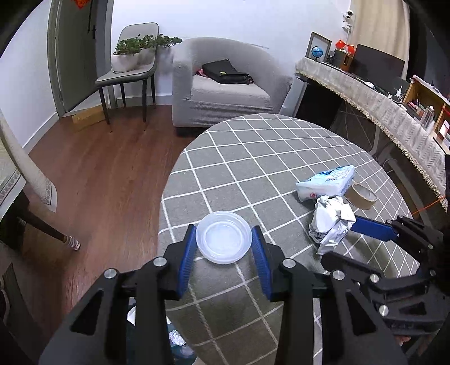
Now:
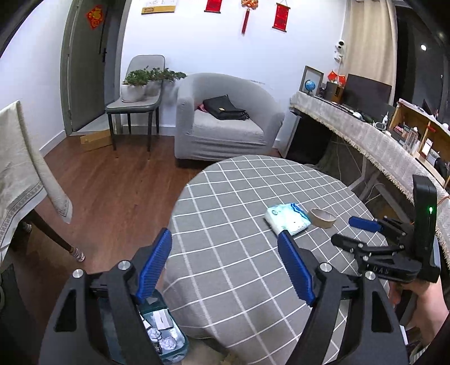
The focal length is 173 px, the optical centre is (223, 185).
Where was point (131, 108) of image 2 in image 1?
[123, 78]
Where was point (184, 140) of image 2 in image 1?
[183, 106]
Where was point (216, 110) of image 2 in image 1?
[217, 74]
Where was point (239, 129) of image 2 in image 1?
[242, 93]
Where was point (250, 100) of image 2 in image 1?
[254, 64]
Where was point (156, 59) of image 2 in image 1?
[149, 27]
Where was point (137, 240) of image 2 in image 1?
[135, 220]
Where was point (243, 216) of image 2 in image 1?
[270, 193]
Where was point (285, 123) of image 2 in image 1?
[292, 88]
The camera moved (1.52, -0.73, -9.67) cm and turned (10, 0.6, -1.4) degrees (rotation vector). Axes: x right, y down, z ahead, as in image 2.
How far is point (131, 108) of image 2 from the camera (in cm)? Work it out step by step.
In image 1: (123, 78)
Lens distortion: too large to triangulate
Depth ≈ 100.3 cm
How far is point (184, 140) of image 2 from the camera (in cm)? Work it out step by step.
In image 1: (183, 106)
Lens distortion: too large to triangulate
Depth ≈ 105.4 cm
